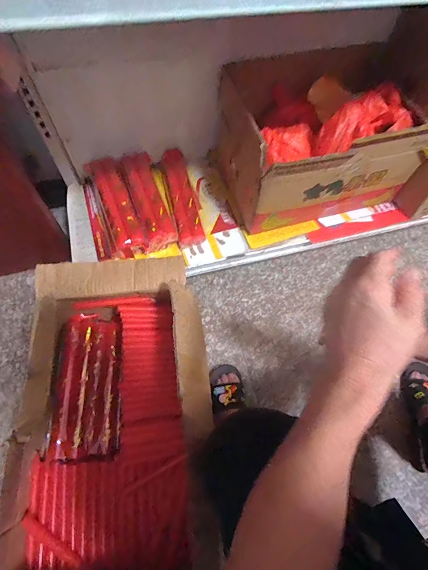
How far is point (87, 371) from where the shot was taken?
683mm

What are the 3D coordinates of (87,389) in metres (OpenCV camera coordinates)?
(-0.276, 0.230, 0.675)

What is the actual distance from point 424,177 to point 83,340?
91.6 cm

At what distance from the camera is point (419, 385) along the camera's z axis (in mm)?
755

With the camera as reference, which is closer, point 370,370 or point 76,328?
point 370,370

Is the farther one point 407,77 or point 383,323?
point 407,77

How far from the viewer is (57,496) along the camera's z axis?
583 mm

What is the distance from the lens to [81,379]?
670 mm

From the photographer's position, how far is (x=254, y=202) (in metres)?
0.706

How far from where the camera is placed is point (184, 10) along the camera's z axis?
0.334 meters

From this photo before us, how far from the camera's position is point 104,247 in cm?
76.4

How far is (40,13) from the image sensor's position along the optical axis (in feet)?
1.002

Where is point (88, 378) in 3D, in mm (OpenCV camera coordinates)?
(-278, 207, 682)

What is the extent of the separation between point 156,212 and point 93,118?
0.985 ft

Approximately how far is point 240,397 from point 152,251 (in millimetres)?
408

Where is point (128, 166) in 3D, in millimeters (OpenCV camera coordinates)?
(-227, -317, 824)

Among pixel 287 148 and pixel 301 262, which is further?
pixel 301 262

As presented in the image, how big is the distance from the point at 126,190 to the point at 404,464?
3.068 feet

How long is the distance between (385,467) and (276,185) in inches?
27.20

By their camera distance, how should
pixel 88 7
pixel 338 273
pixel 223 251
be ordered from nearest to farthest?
pixel 88 7
pixel 223 251
pixel 338 273

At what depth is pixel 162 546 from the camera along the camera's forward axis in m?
0.556

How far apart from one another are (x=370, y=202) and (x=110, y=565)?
1017 mm

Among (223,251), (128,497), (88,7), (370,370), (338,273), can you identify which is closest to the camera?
(370,370)
